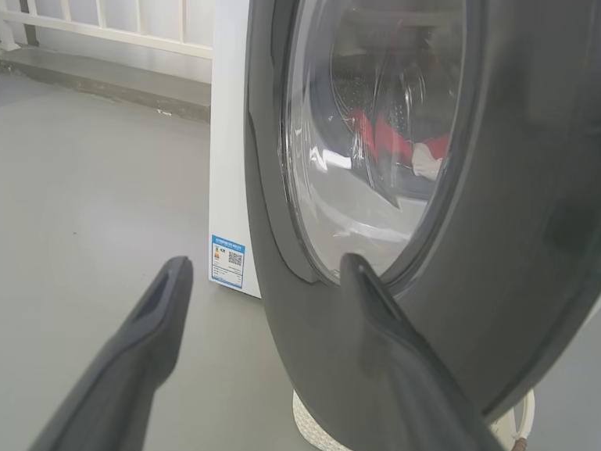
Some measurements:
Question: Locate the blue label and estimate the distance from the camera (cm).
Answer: (227, 262), 68.7 cm

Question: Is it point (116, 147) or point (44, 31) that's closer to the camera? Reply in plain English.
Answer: Point (116, 147), it seems.

